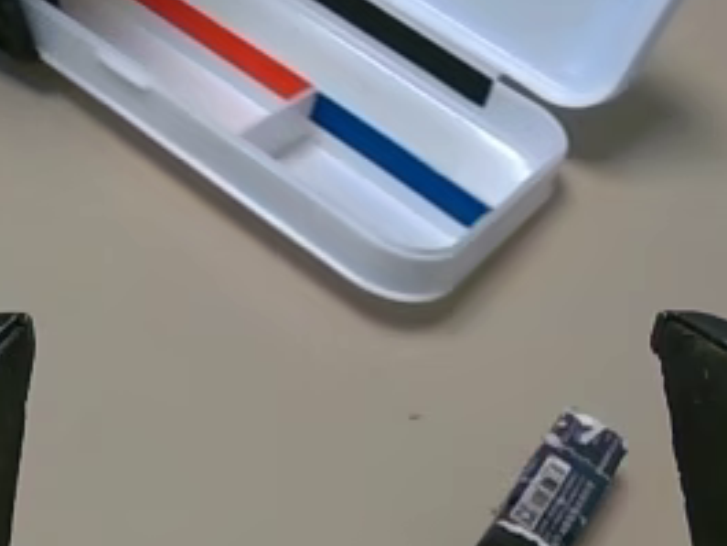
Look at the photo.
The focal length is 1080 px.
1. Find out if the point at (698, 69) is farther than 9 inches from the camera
Yes.
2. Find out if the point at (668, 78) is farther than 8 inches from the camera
Yes.
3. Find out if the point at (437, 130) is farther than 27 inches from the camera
No.
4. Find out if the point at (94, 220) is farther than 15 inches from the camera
No.
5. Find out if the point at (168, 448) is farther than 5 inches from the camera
Yes.
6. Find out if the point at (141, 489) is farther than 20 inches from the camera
No.
